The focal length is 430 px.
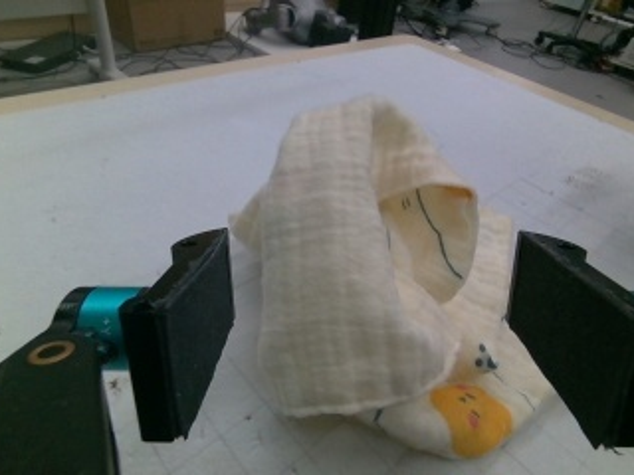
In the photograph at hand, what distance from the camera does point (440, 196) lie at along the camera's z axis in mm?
182

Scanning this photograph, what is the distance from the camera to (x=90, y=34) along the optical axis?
2042 mm

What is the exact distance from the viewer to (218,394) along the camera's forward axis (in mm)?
168

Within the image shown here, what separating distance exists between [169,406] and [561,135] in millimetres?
431

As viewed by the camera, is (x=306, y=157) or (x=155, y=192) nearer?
(x=306, y=157)

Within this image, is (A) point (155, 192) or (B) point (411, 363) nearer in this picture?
(B) point (411, 363)

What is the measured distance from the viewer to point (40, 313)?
7.35 inches

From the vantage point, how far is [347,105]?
0.168 meters

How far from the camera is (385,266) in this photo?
14.0cm

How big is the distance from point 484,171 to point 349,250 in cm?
22.9

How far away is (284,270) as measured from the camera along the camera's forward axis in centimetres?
14.3

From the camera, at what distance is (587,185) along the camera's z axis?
329mm

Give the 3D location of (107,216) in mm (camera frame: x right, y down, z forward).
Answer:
(-114, -11, 238)

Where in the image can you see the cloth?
(355, 297)

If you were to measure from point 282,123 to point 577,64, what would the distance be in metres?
3.303

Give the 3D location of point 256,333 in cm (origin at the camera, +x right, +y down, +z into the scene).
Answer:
(-2.7, 4.2, 19.1)

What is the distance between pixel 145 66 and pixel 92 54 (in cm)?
23.4

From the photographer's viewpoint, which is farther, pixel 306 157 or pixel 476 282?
pixel 476 282
